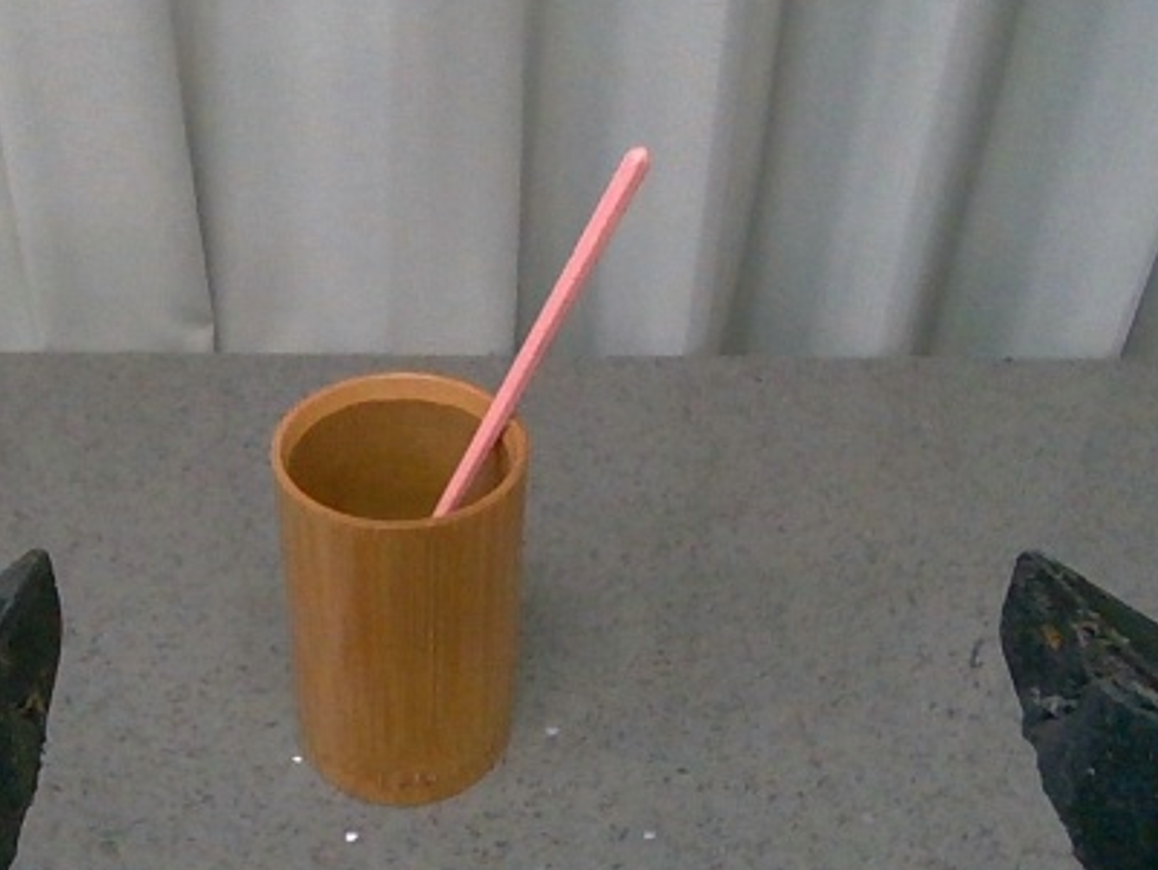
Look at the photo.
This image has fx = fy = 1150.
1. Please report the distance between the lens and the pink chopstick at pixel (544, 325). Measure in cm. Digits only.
37.1
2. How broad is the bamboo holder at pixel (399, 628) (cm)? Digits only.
7.5
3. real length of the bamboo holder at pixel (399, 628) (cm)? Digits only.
15.0
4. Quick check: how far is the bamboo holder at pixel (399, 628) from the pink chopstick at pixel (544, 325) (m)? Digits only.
0.106
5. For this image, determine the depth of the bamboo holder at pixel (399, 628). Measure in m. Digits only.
0.356
